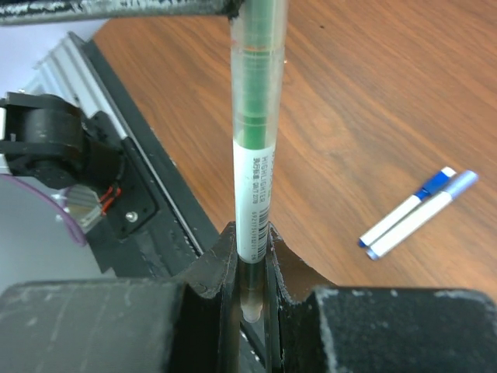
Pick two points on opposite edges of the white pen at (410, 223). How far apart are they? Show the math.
Physical size ≈ 12.2 cm
Edges: (370, 256), (474, 173)
Size in pixels = sqrt((474 - 370)^2 + (256 - 173)^2) = 133 px
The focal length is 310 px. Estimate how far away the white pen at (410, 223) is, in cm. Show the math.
Depth = focal length * physical size / size in pixels = 310 * 12.2 / 133 = 28.4 cm
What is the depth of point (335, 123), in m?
0.34
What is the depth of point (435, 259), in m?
0.28
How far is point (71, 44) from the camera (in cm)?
52.8
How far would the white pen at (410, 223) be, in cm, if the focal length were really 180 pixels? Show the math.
Depth = focal length * physical size / size in pixels = 180 * 12.2 / 133 = 16.5 cm
